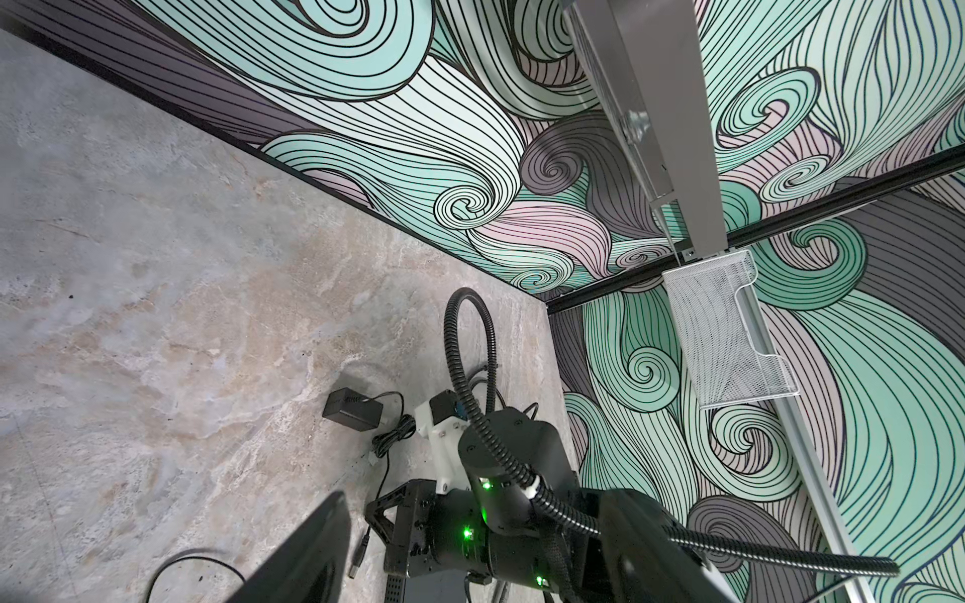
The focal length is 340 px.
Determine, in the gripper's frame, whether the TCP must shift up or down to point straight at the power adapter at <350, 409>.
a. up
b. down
b.
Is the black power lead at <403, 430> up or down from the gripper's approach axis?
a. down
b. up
a.
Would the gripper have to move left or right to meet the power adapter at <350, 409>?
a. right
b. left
b.
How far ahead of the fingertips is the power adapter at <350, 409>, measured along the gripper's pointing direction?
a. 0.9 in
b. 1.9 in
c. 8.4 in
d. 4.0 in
c.
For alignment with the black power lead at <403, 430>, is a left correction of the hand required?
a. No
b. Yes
b.
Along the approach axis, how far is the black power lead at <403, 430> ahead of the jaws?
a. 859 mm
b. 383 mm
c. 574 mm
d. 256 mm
d.
